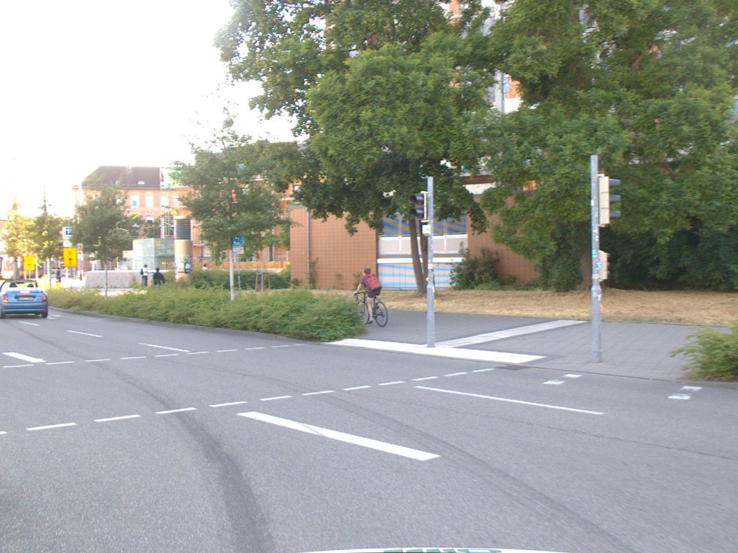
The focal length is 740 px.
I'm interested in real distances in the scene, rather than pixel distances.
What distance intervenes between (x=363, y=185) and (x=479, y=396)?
16898mm

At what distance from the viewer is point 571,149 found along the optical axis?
20.5 m

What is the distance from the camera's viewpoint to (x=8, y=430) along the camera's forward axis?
309 inches

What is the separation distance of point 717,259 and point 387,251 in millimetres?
20129

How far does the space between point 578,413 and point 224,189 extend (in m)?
14.9

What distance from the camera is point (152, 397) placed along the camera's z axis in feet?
32.6

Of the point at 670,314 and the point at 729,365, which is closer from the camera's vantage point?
the point at 729,365

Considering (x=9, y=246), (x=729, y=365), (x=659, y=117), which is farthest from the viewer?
(x=9, y=246)

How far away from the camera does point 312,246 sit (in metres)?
45.3

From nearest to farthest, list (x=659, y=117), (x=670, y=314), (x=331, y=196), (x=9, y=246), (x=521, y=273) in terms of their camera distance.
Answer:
(x=670, y=314) → (x=659, y=117) → (x=331, y=196) → (x=521, y=273) → (x=9, y=246)

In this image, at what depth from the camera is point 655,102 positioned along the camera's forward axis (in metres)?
21.1

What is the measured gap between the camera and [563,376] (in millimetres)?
11444

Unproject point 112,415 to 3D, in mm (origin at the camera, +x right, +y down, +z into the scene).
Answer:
(-2885, 1499, 8538)

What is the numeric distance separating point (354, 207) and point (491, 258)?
11864 mm

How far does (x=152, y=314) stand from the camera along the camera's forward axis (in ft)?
83.1

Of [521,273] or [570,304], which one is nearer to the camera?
[570,304]

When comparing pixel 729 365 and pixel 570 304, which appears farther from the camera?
pixel 570 304

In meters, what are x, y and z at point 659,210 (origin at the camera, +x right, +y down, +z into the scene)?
(8.44, -1.83, 21.29)

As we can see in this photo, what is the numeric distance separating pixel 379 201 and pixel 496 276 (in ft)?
41.7

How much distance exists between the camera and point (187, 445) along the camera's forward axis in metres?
6.97

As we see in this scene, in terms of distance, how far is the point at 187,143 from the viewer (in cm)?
2177

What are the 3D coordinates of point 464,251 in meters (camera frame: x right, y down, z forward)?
(4.93, -1.23, 38.35)

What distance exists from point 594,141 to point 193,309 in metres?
12.8
